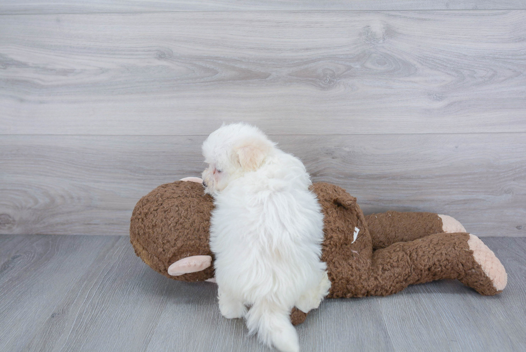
<question>When you look at this picture and think about how far things are from the camera, which would you say is nearer, the surface at x=340, y=98 or the stuffed animal?
A) the surface at x=340, y=98
B) the stuffed animal</question>
<answer>B</answer>
<question>Let me check the distance from the surface at x=450, y=201 to the stuffed animal @ x=344, y=244.
A) 2.9 centimeters
B) 26.8 centimeters
C) 12.7 centimeters
D) 6.0 centimeters</question>
<answer>B</answer>
<question>What is the distance between the camera and the surface at x=389, y=173?
A) 42.4 centimeters
B) 20.7 centimeters
C) 177.3 centimeters
D) 86.7 centimeters</question>
<answer>D</answer>
<question>What's the distance to the surface at x=450, y=201 from the camera position?
A) 123.7 centimeters
B) 88.2 centimeters
C) 173.4 centimeters</question>
<answer>B</answer>
<question>Estimate depth: the surface at x=122, y=216.
A) 92.7 centimeters
B) 64.5 centimeters
C) 44.9 centimeters</question>
<answer>A</answer>
